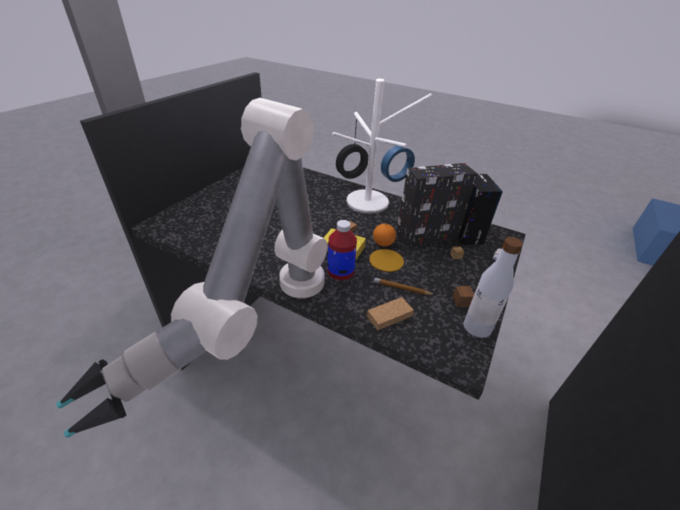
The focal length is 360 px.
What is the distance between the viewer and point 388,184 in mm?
2744

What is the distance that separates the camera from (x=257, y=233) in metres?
0.54

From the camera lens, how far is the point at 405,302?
0.81 metres

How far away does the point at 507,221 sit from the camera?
2406 millimetres

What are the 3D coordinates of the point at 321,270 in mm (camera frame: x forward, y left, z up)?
(863, 43, -37)

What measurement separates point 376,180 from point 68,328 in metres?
2.08

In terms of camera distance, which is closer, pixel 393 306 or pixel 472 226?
pixel 393 306

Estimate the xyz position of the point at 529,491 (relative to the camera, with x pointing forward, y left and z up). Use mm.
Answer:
(1155, -601, -752)

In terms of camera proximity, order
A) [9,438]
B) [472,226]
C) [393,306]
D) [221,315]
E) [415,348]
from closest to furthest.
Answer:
[221,315] → [415,348] → [393,306] → [472,226] → [9,438]

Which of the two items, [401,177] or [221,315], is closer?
[221,315]

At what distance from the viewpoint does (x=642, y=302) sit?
37.65 inches

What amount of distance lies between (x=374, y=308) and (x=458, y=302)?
0.20 m

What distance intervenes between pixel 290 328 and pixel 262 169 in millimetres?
1175

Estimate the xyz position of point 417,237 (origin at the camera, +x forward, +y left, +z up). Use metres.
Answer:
(1.006, -0.215, 0.048)

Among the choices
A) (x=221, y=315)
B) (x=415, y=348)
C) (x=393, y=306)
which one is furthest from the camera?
(x=393, y=306)

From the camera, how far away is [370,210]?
1126mm

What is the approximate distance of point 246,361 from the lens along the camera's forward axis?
1.48 meters

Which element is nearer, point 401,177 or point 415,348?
point 415,348

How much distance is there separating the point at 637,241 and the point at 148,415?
2749 millimetres

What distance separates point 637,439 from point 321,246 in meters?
0.76

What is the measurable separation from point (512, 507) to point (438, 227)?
89.9 cm

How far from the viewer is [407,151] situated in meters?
0.95

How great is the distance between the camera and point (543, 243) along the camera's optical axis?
222.6 centimetres
